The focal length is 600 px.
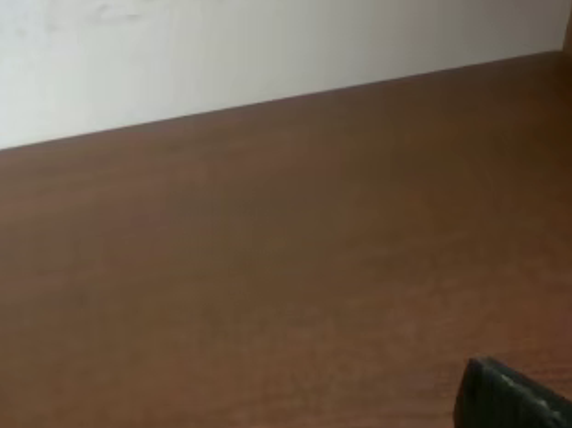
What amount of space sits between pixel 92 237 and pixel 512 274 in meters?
0.285

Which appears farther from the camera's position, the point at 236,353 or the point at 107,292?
the point at 107,292

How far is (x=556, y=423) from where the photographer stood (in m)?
0.082

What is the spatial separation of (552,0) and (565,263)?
42.1cm

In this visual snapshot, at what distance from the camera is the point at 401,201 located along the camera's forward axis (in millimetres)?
480

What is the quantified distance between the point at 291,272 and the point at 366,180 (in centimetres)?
13.5

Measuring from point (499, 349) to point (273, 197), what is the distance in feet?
0.659

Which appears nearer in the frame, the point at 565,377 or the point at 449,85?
the point at 565,377

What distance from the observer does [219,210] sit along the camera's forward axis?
47.2cm

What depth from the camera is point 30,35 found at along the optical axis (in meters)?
0.529

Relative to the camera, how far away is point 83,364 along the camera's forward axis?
33.4 cm

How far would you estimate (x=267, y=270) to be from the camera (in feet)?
1.340

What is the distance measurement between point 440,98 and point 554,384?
37.9cm

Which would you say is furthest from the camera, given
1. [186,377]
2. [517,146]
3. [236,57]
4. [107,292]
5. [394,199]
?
[236,57]

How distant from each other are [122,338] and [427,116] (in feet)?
1.271

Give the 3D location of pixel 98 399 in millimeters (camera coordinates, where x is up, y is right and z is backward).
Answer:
(-100, -100, -313)

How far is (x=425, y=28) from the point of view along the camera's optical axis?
26.68 inches

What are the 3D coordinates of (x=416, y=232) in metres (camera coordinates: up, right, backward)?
(-0.012, 0.088, -0.446)

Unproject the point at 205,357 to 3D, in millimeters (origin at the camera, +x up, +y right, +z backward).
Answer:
(-81, -47, -341)

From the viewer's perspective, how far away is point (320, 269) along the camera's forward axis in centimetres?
40.9

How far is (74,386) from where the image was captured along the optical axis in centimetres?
32.0

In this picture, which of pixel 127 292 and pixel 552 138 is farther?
pixel 552 138

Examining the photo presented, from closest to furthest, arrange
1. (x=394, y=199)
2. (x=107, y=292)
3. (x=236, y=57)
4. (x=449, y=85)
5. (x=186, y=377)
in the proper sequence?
(x=186, y=377) < (x=107, y=292) < (x=394, y=199) < (x=236, y=57) < (x=449, y=85)
